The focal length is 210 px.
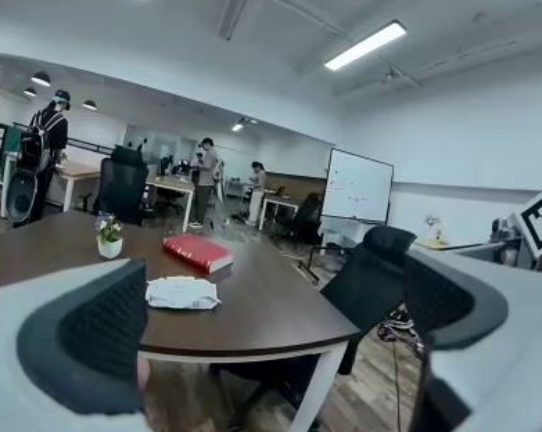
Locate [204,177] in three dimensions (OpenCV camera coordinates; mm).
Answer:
(-1201, -651, 3641)

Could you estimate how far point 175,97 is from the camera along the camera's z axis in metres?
2.87

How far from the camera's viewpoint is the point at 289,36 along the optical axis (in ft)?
8.32

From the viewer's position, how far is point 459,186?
2.08 meters

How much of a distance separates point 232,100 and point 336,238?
3.08 m

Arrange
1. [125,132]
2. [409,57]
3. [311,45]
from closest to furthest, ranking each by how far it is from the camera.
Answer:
1. [409,57]
2. [311,45]
3. [125,132]

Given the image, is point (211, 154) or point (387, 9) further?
point (211, 154)

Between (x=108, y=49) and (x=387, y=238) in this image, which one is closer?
(x=387, y=238)

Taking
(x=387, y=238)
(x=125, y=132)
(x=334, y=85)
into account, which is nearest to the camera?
(x=387, y=238)

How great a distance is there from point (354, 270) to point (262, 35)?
11.931 ft

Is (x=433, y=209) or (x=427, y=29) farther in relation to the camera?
(x=433, y=209)

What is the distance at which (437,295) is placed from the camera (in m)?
0.09

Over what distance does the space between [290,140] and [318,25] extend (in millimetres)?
3243

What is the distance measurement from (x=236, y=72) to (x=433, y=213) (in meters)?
3.78

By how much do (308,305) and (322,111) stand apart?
3903mm

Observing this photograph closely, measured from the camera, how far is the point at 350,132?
3.92 m

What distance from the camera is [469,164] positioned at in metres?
1.94

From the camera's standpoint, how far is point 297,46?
2.73m

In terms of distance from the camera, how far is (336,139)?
3972 mm

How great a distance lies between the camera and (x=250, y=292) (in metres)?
0.77

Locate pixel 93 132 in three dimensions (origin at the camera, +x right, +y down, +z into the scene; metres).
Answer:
(-4.424, -1.779, 3.989)

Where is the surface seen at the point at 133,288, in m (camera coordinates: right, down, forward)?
(-0.069, 0.041, 0.100)

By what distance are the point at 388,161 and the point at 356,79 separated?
1.66 metres
